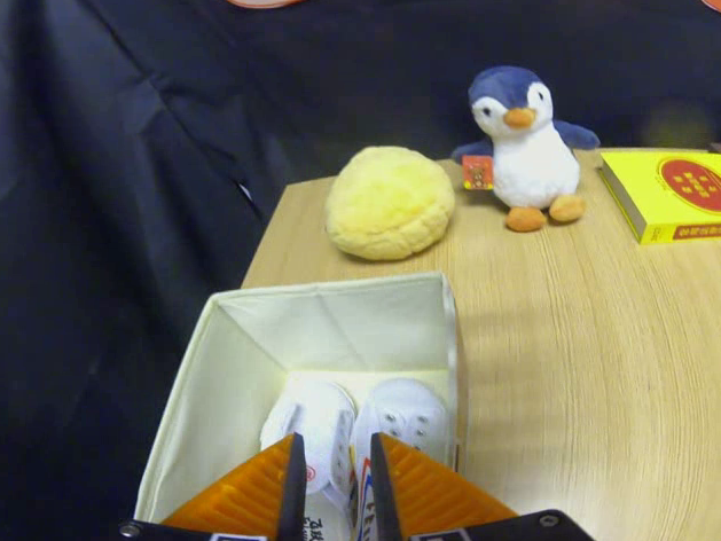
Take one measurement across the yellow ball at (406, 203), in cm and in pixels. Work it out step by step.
Real size ≈ 15.3 cm
Edge pixels: (326, 203), (454, 203)
Size in the image = 454 − 326 = 128 px
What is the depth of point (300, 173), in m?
0.894
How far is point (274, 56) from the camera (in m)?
0.623
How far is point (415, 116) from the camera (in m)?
0.644
